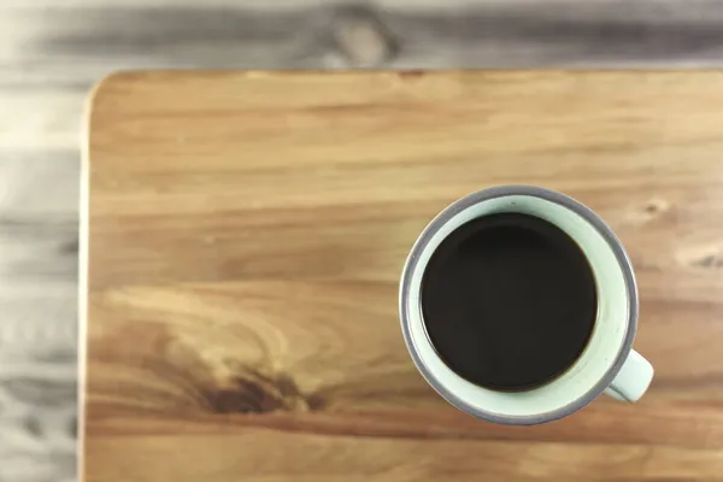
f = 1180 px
distance from the coffee mug at [522, 306] to the black coffee at [509, 301] (mm) = 6
grip width for the coffee mug (mm) = 92
gripper opening for the mug rim (mm) = 84
width (the black coffee) (mm) = 70
measured depth of the mug rim (mm) = 412
